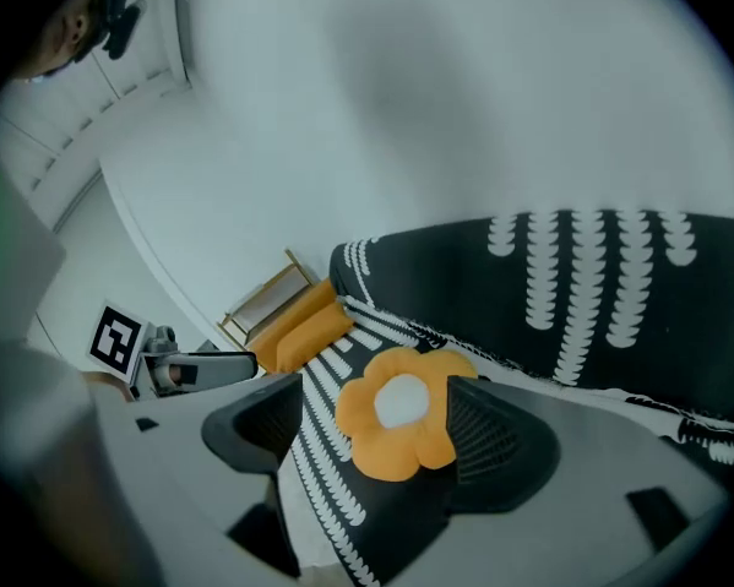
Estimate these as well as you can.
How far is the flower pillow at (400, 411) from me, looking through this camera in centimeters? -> 35.5 centimetres
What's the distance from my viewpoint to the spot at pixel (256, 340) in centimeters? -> 91.0 centimetres
